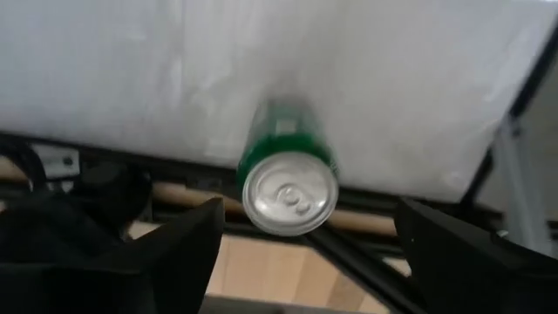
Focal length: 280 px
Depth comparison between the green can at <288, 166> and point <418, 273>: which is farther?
I'd go with the green can at <288, 166>.
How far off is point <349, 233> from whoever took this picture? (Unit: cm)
Estimated at 32.0 cm.
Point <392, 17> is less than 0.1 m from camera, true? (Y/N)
N
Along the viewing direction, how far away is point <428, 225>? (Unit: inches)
It's about 3.3 in away.
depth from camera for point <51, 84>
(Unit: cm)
It's 25.2 cm away.
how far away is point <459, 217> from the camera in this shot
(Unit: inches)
The camera is 11.7 in from point <459, 217>.
